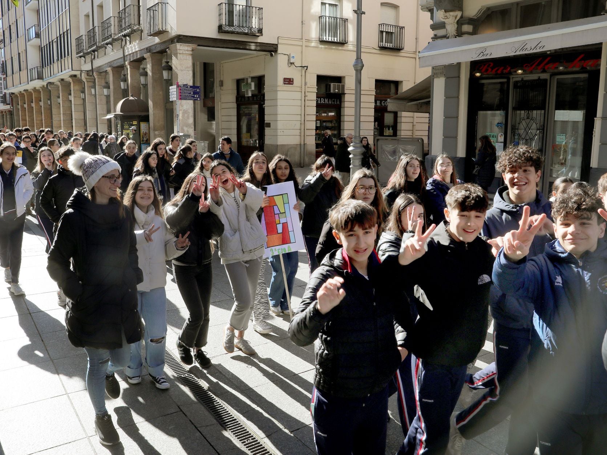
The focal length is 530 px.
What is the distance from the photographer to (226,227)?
5.16 metres

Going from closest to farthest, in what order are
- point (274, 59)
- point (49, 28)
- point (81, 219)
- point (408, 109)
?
1. point (81, 219)
2. point (408, 109)
3. point (274, 59)
4. point (49, 28)

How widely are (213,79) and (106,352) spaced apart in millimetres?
25846

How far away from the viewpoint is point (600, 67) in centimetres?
1077

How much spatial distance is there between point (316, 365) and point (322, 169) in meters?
3.51

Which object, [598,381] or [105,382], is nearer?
[598,381]

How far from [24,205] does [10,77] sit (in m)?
60.4

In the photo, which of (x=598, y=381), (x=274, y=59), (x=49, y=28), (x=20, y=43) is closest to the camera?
(x=598, y=381)

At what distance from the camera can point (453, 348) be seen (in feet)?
9.47

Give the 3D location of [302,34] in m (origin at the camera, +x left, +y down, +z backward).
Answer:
(0.06, -8.49, -23.50)

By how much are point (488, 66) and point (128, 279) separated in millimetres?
11560

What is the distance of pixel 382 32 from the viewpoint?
25390mm

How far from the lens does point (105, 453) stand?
366cm

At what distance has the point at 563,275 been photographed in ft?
8.59

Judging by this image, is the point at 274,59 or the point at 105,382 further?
the point at 274,59

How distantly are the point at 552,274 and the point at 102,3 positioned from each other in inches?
1311

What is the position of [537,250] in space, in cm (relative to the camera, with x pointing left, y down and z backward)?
(-167, 16, -380)

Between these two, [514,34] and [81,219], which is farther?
[514,34]

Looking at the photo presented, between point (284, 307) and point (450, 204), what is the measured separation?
3801 mm

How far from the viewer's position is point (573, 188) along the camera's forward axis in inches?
107

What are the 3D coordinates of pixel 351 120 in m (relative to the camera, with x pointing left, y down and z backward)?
(-2.27, -5.09, -25.29)

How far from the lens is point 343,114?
2516 centimetres

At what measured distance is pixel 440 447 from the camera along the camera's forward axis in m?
2.95
